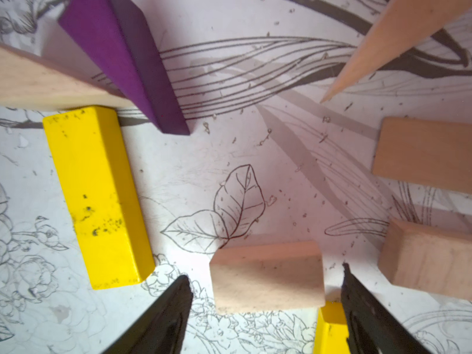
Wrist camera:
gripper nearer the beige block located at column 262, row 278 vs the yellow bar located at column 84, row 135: beige block
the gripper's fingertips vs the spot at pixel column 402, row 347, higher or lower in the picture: higher
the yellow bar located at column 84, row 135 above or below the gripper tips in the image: above
